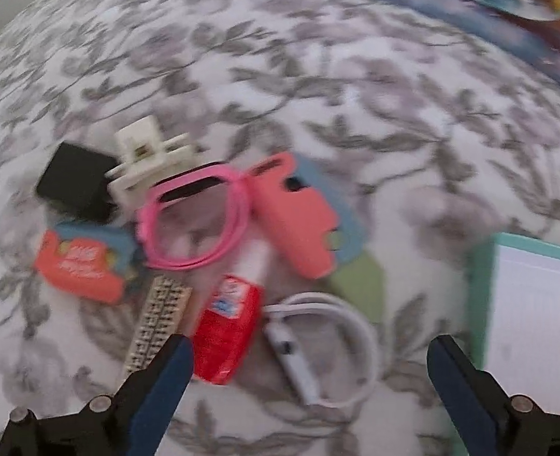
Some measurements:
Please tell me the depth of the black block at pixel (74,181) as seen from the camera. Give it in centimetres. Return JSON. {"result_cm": 16.4}
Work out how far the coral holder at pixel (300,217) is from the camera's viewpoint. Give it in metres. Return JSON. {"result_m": 0.159}
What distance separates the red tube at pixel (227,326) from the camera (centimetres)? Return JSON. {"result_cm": 14.0}
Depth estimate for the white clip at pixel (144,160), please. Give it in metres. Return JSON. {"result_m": 0.151}
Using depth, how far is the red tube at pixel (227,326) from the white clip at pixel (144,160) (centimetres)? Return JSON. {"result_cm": 9.2}
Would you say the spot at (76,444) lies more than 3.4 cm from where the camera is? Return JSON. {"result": true}
